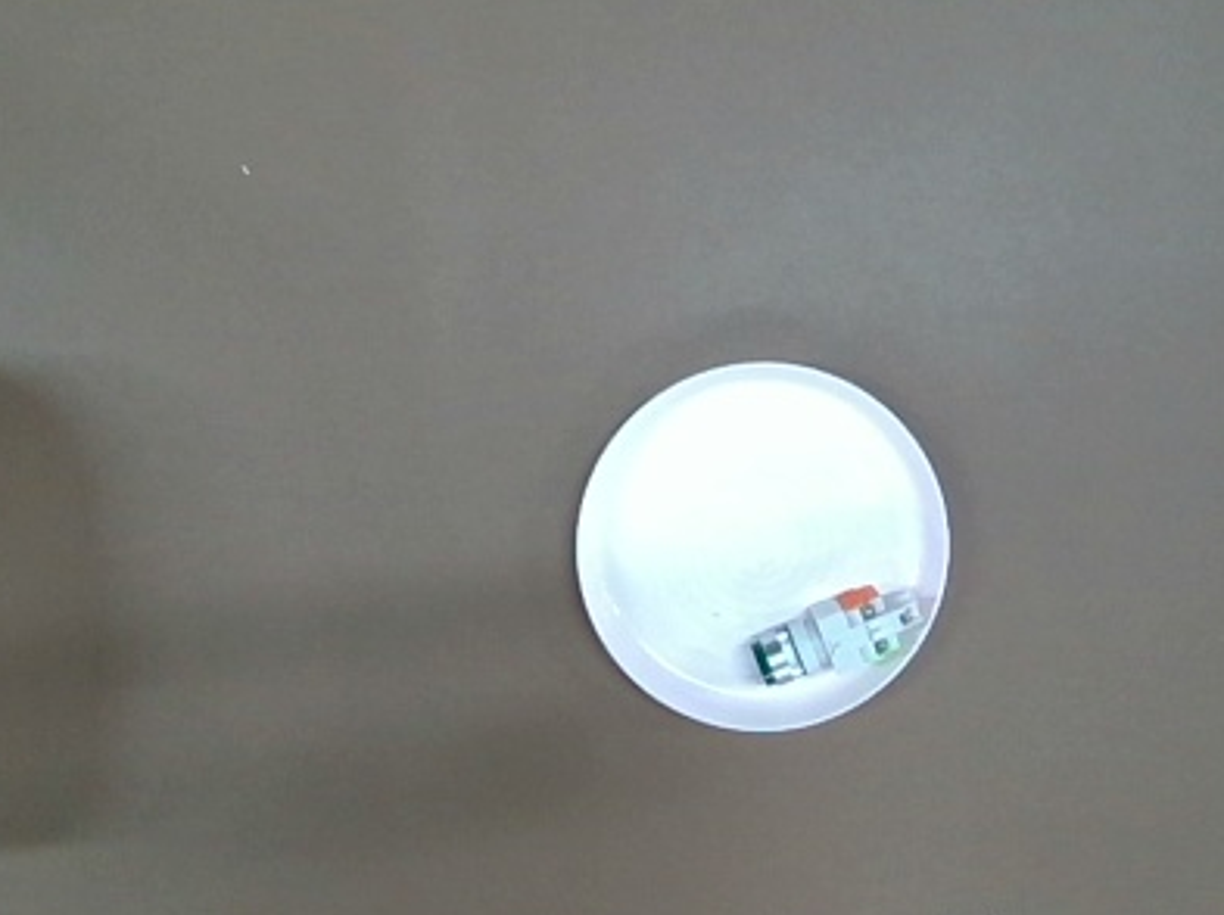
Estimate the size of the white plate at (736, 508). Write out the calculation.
Real span: about 18.6 cm
Edges: (577, 547), (951, 547)
Span in pixels = 951 - 577 = 374 px
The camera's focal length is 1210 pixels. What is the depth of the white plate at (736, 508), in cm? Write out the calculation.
Depth = focal length * real span / span in pixels = 1210 * 18.6 / 374 = 60.2 cm
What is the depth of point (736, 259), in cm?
60.0
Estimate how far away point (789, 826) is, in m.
0.630
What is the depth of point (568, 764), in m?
0.629
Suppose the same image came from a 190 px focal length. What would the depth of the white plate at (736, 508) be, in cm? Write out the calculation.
Depth = focal length * real span / span in pixels = 190 * 18.6 / 374 = 9.4 cm
